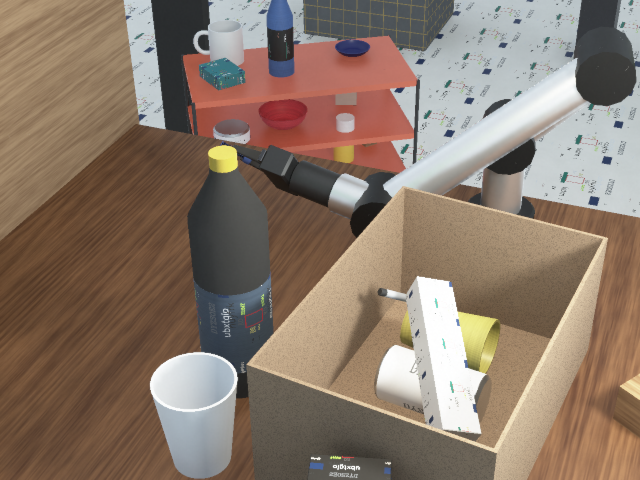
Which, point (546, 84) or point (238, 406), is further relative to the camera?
point (546, 84)

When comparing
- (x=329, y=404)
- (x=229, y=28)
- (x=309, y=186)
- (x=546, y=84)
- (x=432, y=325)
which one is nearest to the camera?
(x=329, y=404)

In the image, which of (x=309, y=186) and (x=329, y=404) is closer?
(x=329, y=404)

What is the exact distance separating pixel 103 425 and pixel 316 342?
0.880 ft

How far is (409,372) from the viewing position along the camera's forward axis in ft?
3.735

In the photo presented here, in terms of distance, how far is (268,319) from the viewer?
1164mm

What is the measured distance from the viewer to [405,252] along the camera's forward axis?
4.324 ft

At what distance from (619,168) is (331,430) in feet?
8.426

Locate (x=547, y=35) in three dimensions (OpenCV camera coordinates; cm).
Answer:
(95.9, -86.2, 423.6)

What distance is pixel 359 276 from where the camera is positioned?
120.2 centimetres

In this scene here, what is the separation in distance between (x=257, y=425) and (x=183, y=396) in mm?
117

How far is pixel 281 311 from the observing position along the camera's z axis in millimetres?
1335

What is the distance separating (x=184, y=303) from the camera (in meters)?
1.353

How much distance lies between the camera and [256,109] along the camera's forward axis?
8.151 ft

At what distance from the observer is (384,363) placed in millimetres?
1151

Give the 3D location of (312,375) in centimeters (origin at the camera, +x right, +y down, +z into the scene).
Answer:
(-0.9, 15.5, 114.8)

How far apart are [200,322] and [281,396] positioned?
0.670ft
